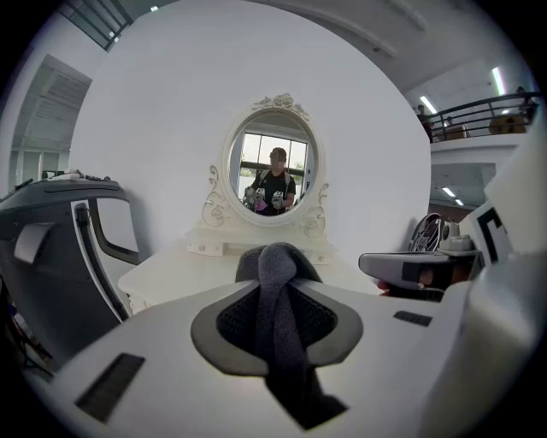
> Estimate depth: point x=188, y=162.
Around 55.9 centimetres.
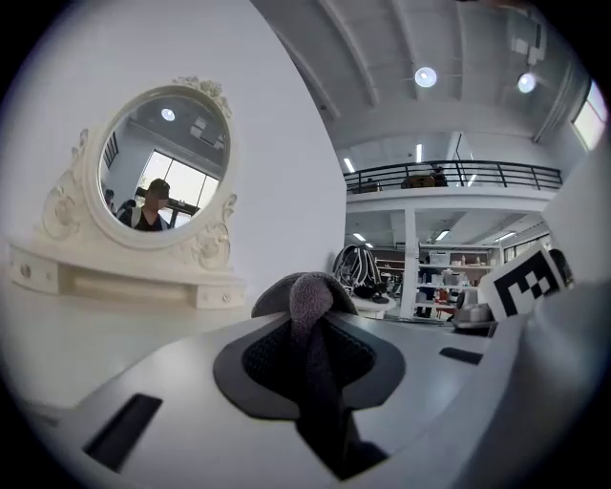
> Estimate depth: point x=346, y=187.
Around 178.1 centimetres.
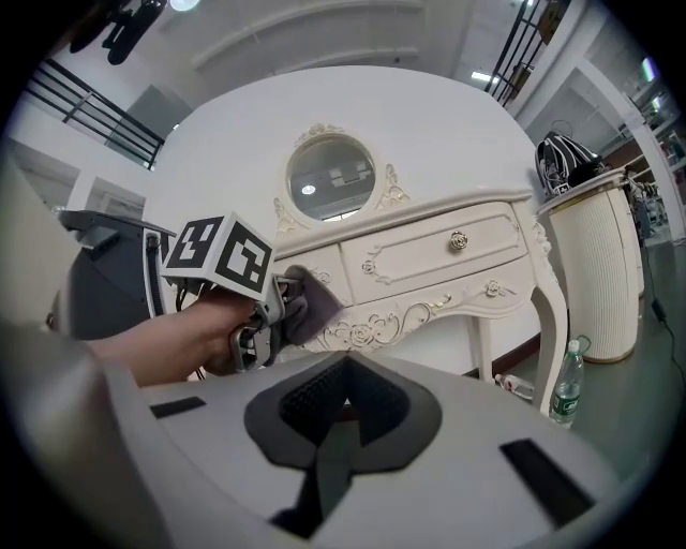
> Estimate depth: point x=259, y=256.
Around 14.4 centimetres.
